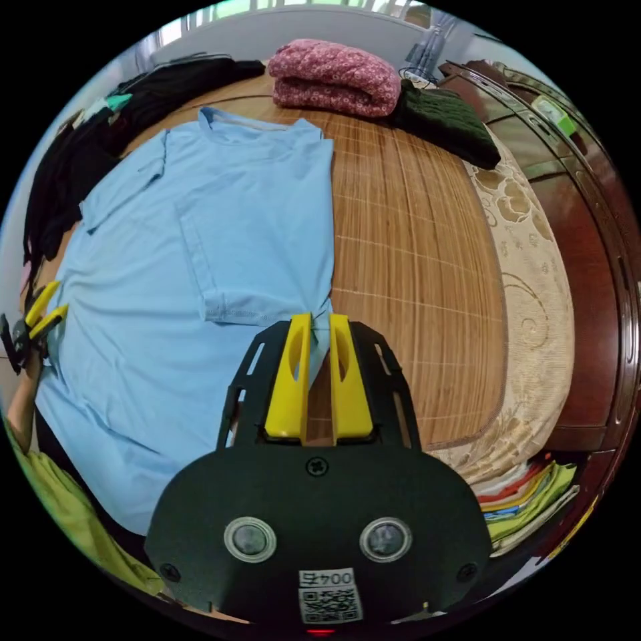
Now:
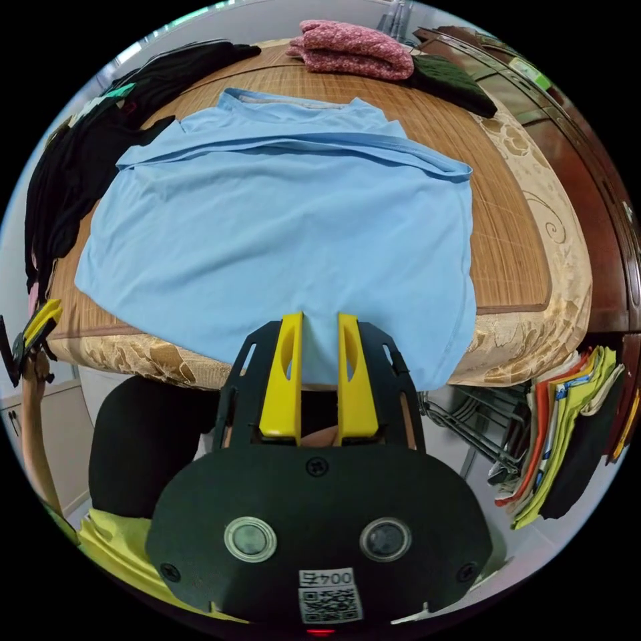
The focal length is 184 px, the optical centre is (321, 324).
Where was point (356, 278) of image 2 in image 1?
[191, 402]
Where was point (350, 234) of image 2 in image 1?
[193, 357]
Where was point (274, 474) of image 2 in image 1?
on the gripper
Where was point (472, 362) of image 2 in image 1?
hidden
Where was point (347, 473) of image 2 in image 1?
on the gripper
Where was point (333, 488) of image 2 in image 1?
on the gripper
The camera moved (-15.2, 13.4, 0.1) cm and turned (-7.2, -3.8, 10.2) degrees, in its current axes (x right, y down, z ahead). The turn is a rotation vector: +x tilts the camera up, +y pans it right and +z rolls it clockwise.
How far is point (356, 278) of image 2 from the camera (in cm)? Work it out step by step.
In image 1: (191, 402)
Lens distortion: too large to triangulate
Depth by eye ≈ 18.2 cm
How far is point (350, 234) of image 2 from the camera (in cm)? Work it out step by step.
In image 1: (193, 357)
Lens distortion: too large to triangulate
Depth by eye ≈ 18.4 cm
